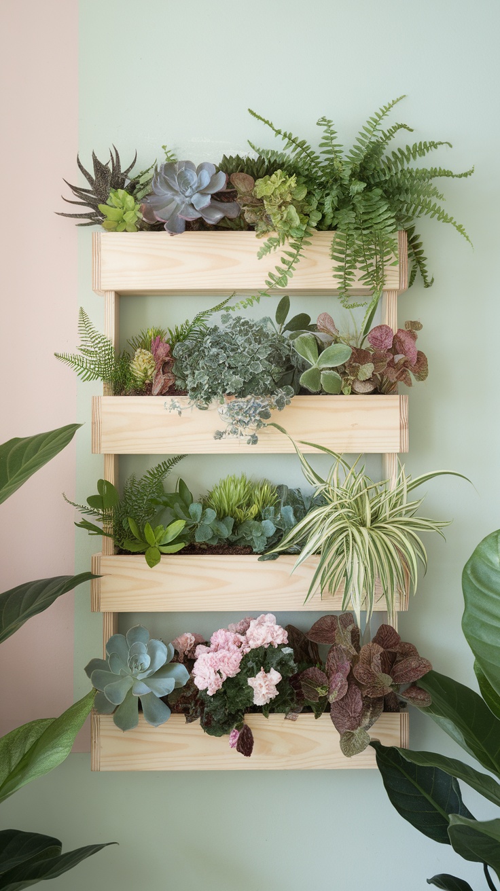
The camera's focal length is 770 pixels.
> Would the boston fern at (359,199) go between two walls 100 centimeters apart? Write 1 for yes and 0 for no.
1
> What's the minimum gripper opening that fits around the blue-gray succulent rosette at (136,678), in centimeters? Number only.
19
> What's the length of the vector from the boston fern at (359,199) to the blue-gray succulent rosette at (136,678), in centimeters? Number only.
100
